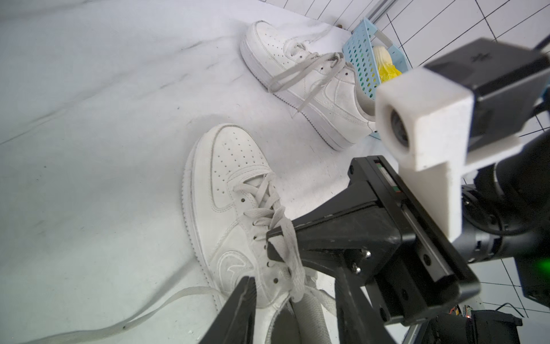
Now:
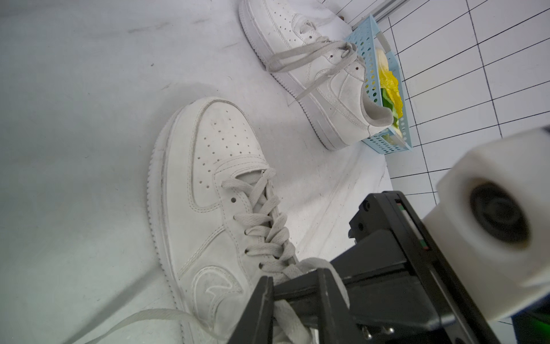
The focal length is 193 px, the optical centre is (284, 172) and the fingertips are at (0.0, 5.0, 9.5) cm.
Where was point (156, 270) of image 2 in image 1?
[193, 261]
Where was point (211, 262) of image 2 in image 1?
[229, 248]
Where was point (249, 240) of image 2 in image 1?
[256, 229]
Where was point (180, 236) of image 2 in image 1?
[206, 232]
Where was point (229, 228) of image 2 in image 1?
[241, 222]
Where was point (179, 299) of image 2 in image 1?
[210, 279]
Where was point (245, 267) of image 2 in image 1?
[254, 249]
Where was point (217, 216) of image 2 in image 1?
[231, 214]
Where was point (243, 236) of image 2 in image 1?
[252, 226]
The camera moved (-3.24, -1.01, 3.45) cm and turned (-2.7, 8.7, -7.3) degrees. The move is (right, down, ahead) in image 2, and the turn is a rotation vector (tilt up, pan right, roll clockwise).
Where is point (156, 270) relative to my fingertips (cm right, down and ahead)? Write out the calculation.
In image 1: (193, 261)
Lens distortion: small
With the camera's turn undone = (193, 261) rotated by (2.7, -8.7, 7.3) degrees = (145, 243)
Parallax in y = 243 - 270 = -27 px
Pixels from centre = 243 - 172 = 71 px
Depth = (focal length * move down - pixels from centre * move ahead) / parallax = (193 * (-1.01) - 71 * 3.45) / (-27) = (-194.93 - 244.95) / (-27) = -439.88 / (-27) = 16.3 cm
Right of the camera: about -10.9 cm
Down from the camera: about 7.8 cm
Offset = (right, down, depth) - fingertips = (-10.9, 7.8, 16.3) - (0.0, 5.0, 9.5) = (-10.9, 2.8, 6.8) cm
If I closed now, would that point be between the fingertips? no
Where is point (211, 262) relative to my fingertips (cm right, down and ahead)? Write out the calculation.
In image 1: (229, 248)
Lens distortion: small
With the camera's turn undone = (229, 248) rotated by (2.7, -8.7, 7.3) degrees = (188, 232)
Parallax in y = 232 - 262 = -30 px
Pixels from centre = 232 - 172 = 60 px
Depth = (focal length * move down - pixels from centre * move ahead) / parallax = (193 * (-1.01) - 60 * 3.45) / (-30) = (-194.93 - 207) / (-30) = -401.93 / (-30) = 13.4 cm
Right of the camera: about -5.1 cm
Down from the camera: about 5.9 cm
Offset = (right, down, depth) - fingertips = (-5.1, 5.9, 13.4) - (0.0, 5.0, 9.5) = (-5.1, 0.9, 3.9) cm
If I closed now, would that point be between the fingertips? no
